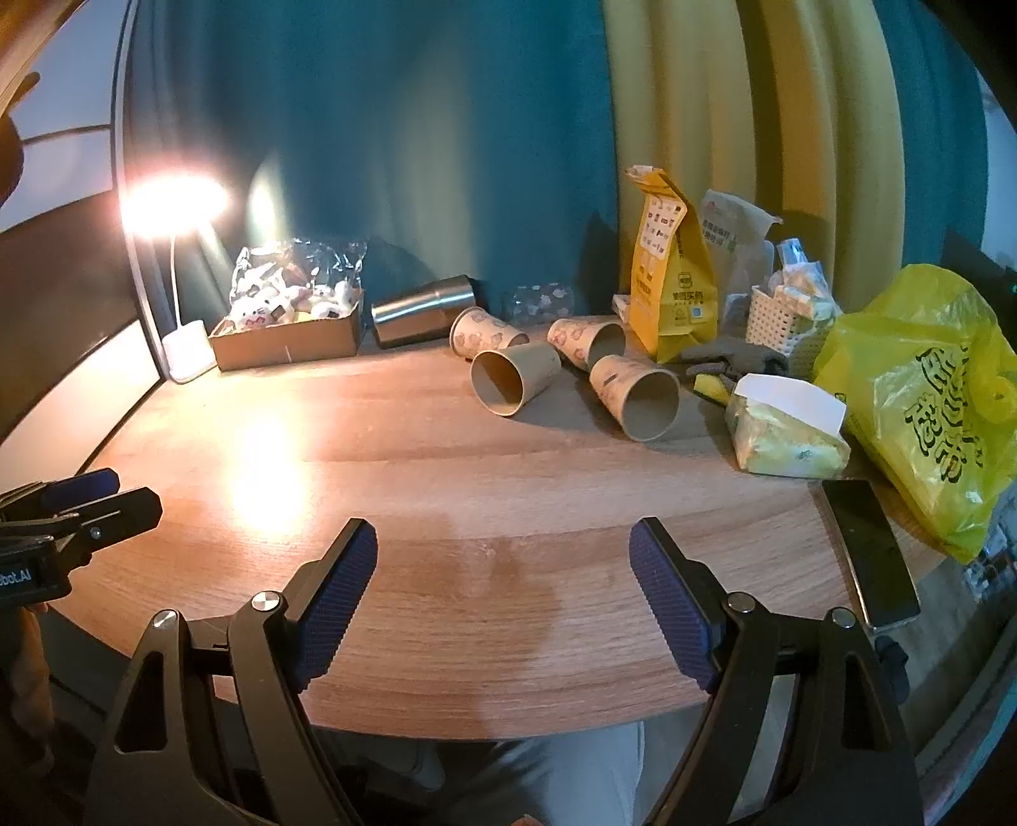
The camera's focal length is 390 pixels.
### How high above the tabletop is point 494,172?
246 mm

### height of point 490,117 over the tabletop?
340 mm

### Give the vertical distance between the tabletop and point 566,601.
0 mm

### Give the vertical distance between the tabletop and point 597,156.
279 mm

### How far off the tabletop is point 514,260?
100 mm

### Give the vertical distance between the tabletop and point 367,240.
150 mm

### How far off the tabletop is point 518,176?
239 mm

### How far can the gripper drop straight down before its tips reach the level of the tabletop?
133 mm

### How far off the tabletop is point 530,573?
0 mm

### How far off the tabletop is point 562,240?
131 mm

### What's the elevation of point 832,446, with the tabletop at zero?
52 mm

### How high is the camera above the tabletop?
237 mm

